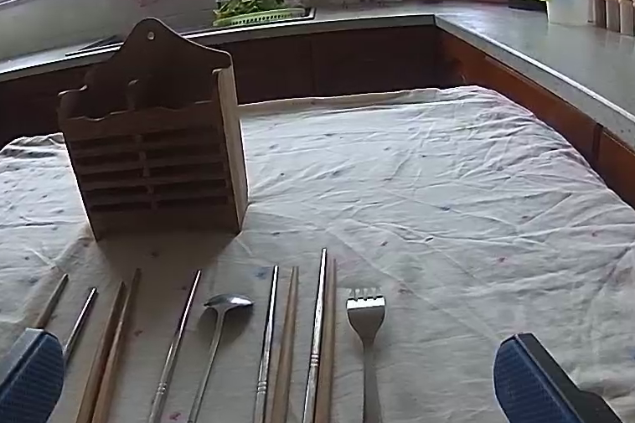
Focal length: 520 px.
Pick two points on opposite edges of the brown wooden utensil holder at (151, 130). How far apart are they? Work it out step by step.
Actual span ≈ 19.1 cm
Edges: (138, 23), (162, 230)
Span in pixels = √((162 − 138)² + (230 − 23)²) = 208 px
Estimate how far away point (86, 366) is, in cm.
30.0
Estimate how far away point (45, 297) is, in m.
0.374
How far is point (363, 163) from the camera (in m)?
0.545
